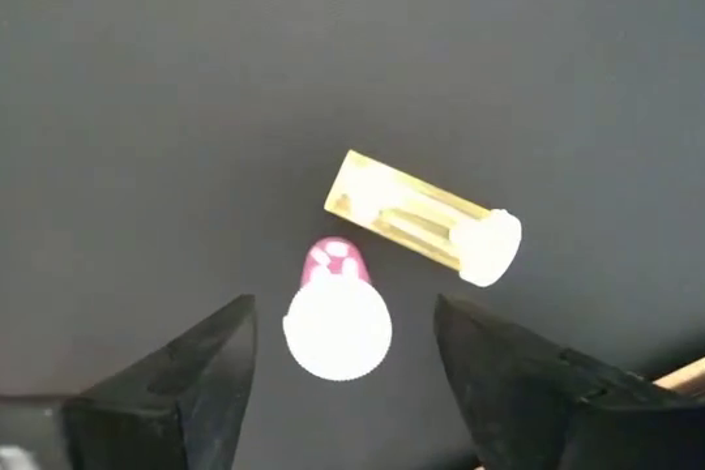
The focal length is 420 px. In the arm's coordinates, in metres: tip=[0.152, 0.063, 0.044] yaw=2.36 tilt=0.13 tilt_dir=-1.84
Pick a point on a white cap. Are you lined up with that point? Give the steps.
White cap: at (336, 321)
Spot straight below the gripper: (345, 307)
Error right in the picture ≈ -0.002 m
Error up in the picture ≈ -0.004 m
Picture right, in the arm's axes = (cos(yaw), sin(yaw)) = (cos(2.36), sin(2.36)) = (-0.710, 0.704)
Picture up, in the arm's axes = (-sin(yaw), cos(yaw)) = (-0.704, -0.710)
Move = error right × picture right + error up × picture up = -0.002 × (-0.710, 0.704) + (-0.004) × (-0.704, -0.710) = (0.004, 0.001) m
Goal = tip + move = (0.152, 0.063) + (0.004, 0.001) = (0.156, 0.064) m
Length of the move = √(0.004² + 0.001²) = 0.004 m
Lined up (within 0.02 m)? 0.004 < 0.02, so yes
